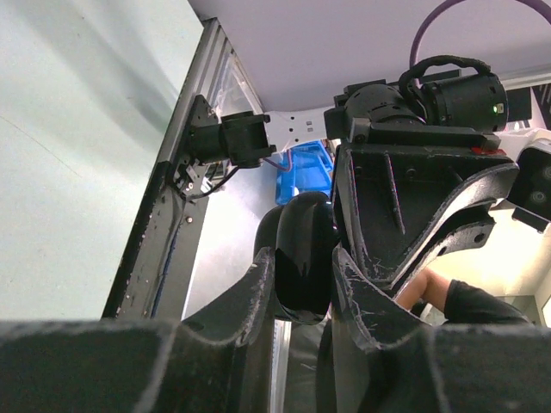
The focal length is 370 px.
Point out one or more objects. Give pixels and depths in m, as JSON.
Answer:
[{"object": "glossy black pebble-like charging case", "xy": [305, 241], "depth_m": 0.136}]

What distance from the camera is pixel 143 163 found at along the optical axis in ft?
1.800

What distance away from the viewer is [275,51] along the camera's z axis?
0.831 meters

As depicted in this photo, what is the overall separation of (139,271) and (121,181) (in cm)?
12.1

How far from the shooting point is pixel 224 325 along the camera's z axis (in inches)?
2.93

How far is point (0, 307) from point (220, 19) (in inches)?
25.97

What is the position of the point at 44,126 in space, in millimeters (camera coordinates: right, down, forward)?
(-244, -86, 417)

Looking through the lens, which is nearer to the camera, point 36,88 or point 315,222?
point 315,222

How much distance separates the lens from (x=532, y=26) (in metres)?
0.697

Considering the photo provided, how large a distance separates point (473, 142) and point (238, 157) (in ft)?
1.403

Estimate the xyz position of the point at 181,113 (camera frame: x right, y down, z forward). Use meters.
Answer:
(-0.156, -0.157, 0.638)

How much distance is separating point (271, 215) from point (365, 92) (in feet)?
0.598

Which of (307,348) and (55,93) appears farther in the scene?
(307,348)

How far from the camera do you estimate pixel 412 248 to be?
162 millimetres

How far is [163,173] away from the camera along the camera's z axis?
57.8 cm

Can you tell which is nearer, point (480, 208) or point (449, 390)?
point (449, 390)

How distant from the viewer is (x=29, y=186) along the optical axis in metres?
0.395

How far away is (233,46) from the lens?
0.836 m
